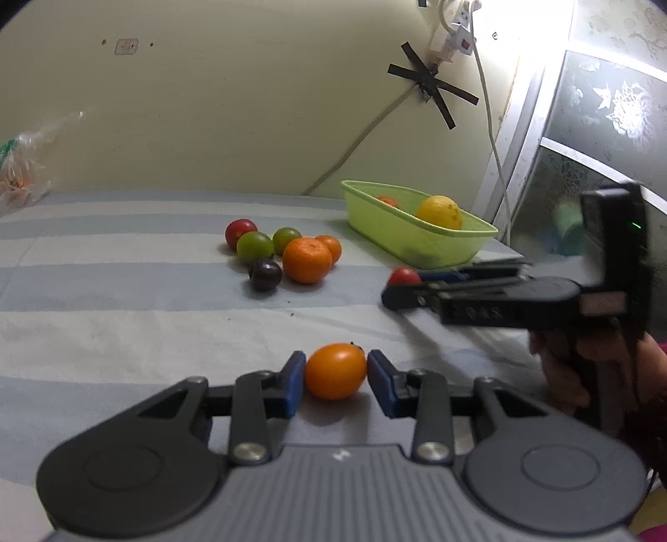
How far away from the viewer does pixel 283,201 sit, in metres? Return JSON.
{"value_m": 0.450}
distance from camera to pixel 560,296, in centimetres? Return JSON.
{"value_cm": 14.0}
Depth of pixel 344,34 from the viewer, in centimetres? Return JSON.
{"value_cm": 37.6}
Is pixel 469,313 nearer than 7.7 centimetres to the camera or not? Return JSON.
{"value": false}
